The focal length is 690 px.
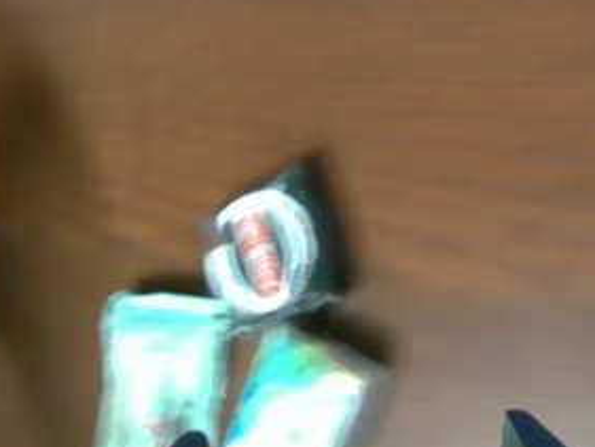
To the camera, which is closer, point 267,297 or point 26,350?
point 267,297

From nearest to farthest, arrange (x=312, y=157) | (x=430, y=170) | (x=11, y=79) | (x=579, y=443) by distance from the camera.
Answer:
(x=579, y=443) < (x=430, y=170) < (x=312, y=157) < (x=11, y=79)

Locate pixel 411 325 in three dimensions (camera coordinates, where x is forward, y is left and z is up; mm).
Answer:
(299, -51, -45)

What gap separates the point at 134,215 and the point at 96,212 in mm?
33

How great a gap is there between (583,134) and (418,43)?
85 millimetres

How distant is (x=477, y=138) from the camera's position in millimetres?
287

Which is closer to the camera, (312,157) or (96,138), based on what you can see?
(312,157)

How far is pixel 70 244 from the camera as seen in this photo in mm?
436

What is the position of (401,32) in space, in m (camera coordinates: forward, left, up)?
(0.311, -0.048, 0.087)

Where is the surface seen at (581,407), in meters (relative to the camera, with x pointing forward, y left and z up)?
(0.256, -0.109, -0.071)

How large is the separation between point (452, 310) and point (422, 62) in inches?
4.34

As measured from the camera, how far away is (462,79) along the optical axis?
29.3 cm

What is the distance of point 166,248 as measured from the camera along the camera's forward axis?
0.39 metres

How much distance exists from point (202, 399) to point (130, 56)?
0.21 meters

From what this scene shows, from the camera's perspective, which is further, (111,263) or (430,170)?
(111,263)

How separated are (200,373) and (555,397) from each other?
0.558 feet

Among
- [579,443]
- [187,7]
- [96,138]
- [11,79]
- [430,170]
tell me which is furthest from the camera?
[11,79]

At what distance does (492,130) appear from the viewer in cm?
28.4

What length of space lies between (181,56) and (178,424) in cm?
19.9

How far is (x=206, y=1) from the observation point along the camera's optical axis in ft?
1.26

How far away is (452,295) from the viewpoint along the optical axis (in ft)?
0.95

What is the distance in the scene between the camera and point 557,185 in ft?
0.87

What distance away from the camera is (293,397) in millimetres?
297
